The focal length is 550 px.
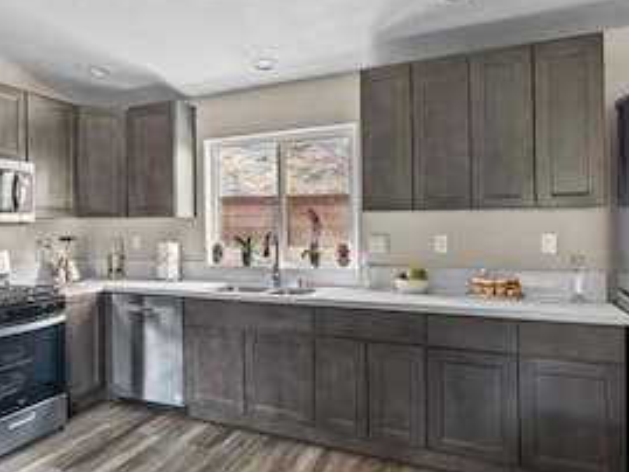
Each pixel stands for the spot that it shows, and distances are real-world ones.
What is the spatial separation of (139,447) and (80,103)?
2771 mm

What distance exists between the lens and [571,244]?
3.50 m

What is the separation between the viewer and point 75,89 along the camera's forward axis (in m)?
4.24

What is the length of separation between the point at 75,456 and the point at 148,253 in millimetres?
1877

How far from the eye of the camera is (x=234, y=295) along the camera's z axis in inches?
137

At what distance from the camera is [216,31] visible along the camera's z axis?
3299 millimetres

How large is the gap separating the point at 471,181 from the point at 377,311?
0.89m

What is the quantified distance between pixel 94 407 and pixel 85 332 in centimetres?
57

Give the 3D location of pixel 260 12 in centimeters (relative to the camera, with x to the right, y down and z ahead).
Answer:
(-34, -127, 312)

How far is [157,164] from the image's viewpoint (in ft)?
13.1

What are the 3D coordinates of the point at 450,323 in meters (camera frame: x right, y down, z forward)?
(0.63, 0.45, 3.11)

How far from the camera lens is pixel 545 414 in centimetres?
297

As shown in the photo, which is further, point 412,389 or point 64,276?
point 64,276

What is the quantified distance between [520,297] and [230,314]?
5.46 feet

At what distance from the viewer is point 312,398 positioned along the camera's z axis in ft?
11.0

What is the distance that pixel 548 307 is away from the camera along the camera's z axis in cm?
307

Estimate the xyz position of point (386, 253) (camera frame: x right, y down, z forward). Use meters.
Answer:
(0.40, 0.11, 3.83)

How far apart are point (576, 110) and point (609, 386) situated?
52.9 inches

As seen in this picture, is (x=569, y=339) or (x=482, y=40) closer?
(x=569, y=339)

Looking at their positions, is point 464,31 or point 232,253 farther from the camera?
point 232,253

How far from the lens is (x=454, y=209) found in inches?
135

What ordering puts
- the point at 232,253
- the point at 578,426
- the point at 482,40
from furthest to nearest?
the point at 232,253
the point at 482,40
the point at 578,426

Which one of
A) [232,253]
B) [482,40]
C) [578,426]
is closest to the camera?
[578,426]
